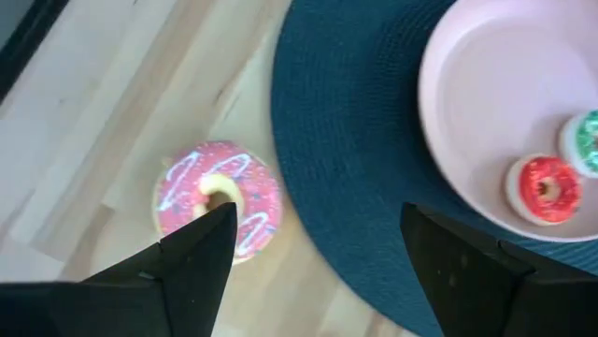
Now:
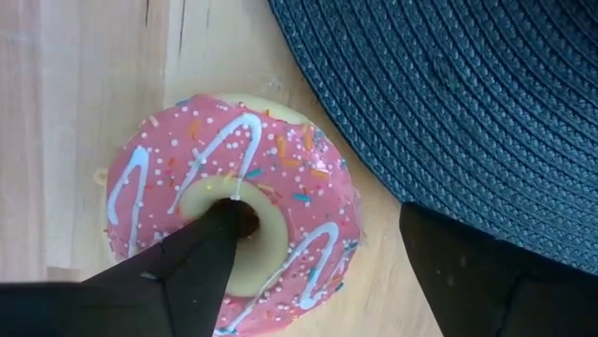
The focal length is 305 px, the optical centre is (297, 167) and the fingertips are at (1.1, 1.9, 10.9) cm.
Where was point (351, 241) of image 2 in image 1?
[272, 227]
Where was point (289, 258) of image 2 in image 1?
[241, 223]
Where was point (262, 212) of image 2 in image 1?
[237, 197]
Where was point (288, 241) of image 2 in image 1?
[243, 215]
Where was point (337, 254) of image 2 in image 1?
[263, 229]
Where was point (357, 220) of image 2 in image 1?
[278, 219]
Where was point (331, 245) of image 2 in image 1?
[261, 223]
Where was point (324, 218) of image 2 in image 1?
[262, 209]
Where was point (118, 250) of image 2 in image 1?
[163, 193]
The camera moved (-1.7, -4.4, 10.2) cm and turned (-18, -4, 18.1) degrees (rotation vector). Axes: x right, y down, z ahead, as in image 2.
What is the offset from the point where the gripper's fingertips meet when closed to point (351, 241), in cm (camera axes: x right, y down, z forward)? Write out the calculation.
Same point in image 1: (272, 227)
Lens distortion: small
Without the rotation = (272, 227) rotated by (18, 4, -18.1) degrees = (298, 133)
Parallax in y = 133 − 241 = -108 px
Pixels from centre = 133 − 167 = -34 px
Depth = (focal length × move down − pixels from centre × move ahead) ÷ parallax = (305 × (-4.4) − (-34) × 10.2) ÷ (-108) = (-1342 − (-346.8)) ÷ (-108) = -995.2 ÷ (-108) = 9.2 cm
Right of the camera = (x − centre x) × depth ÷ focal length = (351 − 297) × 9.2 ÷ 305 = 1.6 cm
Down from the camera = (y − centre y) × depth ÷ focal length = (241 − 167) × 9.2 ÷ 305 = 2.2 cm
From the fingertips = (right, down, depth) − fingertips = (1.6, 2.2, 9.2) − (1.1, 1.9, 10.9) = (0.5, 0.3, -1.7) cm
Would closing now pinch that exact spot? yes
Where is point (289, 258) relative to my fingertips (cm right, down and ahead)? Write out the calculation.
Same point in image 1: (241, 223)
Lens distortion: small
Without the rotation = (241, 223) rotated by (18, 4, -18.1) degrees = (268, 139)
Parallax in y = 139 − 258 = -119 px
Pixels from centre = 139 − 167 = -28 px
Depth = (focal length × move down − pixels from centre × move ahead) ÷ parallax = (305 × (-4.4) − (-28) × 10.2) ÷ (-119) = (-1342 − (-285.6)) ÷ (-119) = -1056.4 ÷ (-119) = 8.9 cm
Right of the camera = (x − centre x) × depth ÷ focal length = (289 − 297) × 8.9 ÷ 305 = -0.2 cm
Down from the camera = (y − centre y) × depth ÷ focal length = (258 − 167) × 8.9 ÷ 305 = 2.7 cm
From the fingertips = (right, down, depth) − fingertips = (-0.2, 2.7, 8.9) − (1.1, 1.9, 10.9) = (-1.3, 0.8, -2.0) cm
Would closing now pinch that exact spot? yes
